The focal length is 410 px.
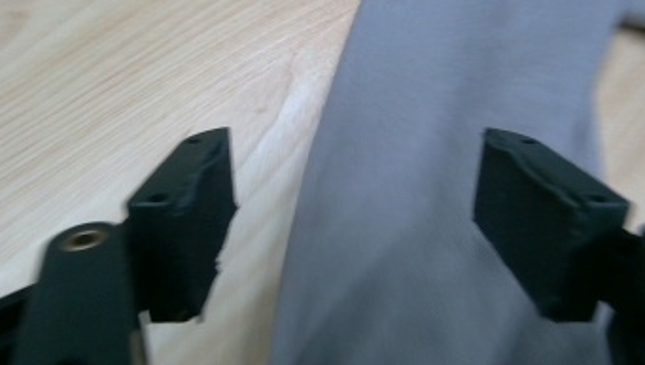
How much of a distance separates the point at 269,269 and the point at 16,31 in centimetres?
15.0

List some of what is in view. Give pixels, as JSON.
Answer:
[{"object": "grey leg", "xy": [437, 225]}]

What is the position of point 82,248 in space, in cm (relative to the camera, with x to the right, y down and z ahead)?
(-4.0, 1.1, 6.9)

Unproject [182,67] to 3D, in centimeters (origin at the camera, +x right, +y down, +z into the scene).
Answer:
(-5.7, -4.7, 16.7)

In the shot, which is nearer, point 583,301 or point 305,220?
point 583,301

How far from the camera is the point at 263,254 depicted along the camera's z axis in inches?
5.41

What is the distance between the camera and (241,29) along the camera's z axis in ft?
0.58

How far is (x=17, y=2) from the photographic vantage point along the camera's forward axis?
0.18 meters

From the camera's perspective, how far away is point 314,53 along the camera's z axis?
0.17 meters

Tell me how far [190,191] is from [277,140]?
0.08 meters

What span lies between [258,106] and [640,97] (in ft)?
0.53

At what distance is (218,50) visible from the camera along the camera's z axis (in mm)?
172

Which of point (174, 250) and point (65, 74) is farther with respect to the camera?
point (65, 74)

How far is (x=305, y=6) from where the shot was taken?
18.3cm

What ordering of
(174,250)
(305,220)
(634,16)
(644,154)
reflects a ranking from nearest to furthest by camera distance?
(174,250) < (305,220) < (644,154) < (634,16)

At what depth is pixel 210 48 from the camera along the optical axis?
0.563ft

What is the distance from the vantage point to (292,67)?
0.556 ft

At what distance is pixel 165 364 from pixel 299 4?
0.15 meters
